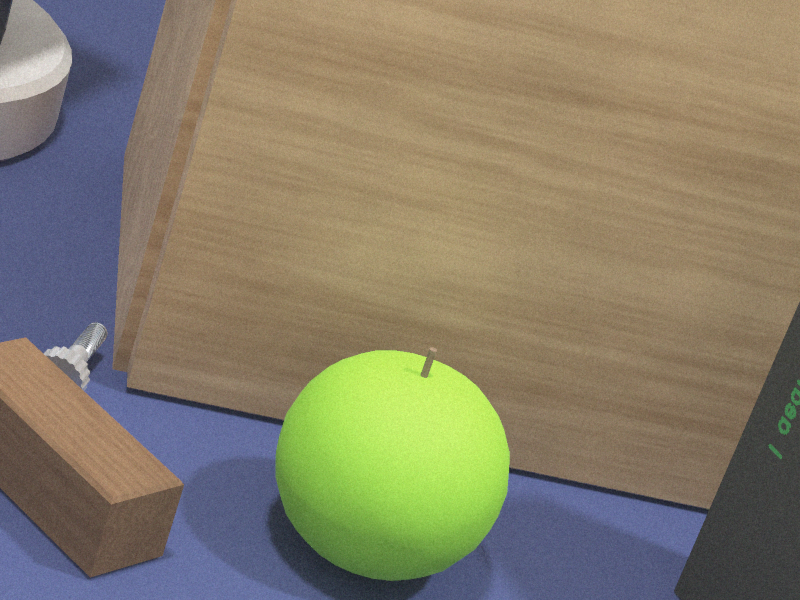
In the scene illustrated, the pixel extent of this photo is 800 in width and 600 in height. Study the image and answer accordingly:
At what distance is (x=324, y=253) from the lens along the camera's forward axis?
817mm

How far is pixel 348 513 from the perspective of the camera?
0.750 metres

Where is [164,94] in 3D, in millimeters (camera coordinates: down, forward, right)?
(-76, 883, -87)

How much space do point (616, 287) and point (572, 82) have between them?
0.267 ft

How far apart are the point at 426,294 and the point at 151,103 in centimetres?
16.3

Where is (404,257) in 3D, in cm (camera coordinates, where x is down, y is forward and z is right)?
(-1.5, 82.0, 0.2)

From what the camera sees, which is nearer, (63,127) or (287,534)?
(287,534)

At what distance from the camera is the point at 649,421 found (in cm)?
86.2

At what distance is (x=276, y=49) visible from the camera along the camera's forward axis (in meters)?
0.777

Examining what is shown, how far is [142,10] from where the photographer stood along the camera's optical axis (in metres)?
1.131

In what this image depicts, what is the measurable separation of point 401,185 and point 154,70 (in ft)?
0.584

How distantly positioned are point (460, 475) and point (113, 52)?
1.306 ft

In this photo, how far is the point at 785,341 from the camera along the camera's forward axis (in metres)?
0.782

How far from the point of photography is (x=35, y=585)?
28.80 inches

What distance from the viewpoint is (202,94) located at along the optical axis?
79.9cm

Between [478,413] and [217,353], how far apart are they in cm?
11.3

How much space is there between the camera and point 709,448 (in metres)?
0.869

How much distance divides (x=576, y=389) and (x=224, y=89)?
0.564 ft

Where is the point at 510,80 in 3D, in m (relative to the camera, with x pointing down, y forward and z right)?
(-0.073, 0.789, 0.037)

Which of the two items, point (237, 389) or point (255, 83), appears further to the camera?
point (237, 389)

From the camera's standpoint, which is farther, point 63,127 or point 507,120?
point 63,127

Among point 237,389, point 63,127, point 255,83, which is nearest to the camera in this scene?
point 255,83

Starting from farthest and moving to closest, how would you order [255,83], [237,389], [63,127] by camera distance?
[63,127]
[237,389]
[255,83]
